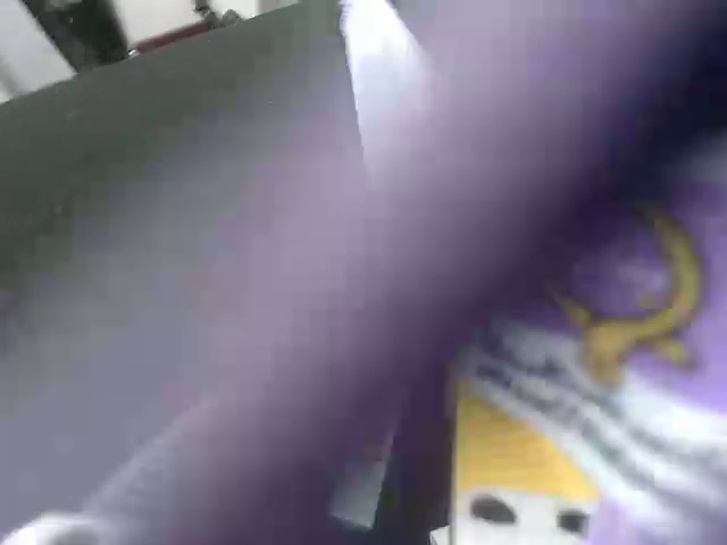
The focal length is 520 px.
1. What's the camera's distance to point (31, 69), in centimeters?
43cm
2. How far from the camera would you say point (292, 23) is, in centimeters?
39cm
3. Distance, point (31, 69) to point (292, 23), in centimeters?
23cm
